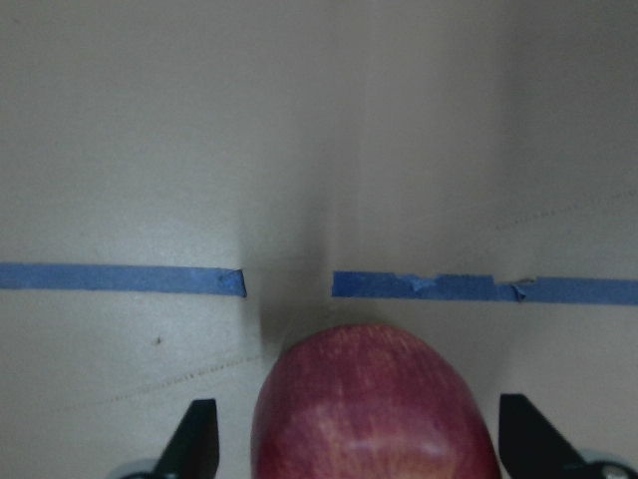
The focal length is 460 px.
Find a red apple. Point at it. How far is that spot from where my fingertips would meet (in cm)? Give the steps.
Where the fingertips would meet: pixel (355, 406), depth ≈ 16.0 cm
Red apple: pixel (373, 409), depth ≈ 13.0 cm
Ahead = object depth - fingertip depth = 13.0 - 16.0 = -3.0 cm
Right of the fingertips ≈ 0.3 cm
Down from the fingertips ≈ -1.0 cm
Straight-line distance = sqrt(ahead^2 + right^2 + down^2) = sqrt((-3.0)^2 + 0.3^2 + (-1.0)^2) = 3.2 cm
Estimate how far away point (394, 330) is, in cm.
16.5
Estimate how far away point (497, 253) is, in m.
0.170
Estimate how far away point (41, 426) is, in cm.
18.2
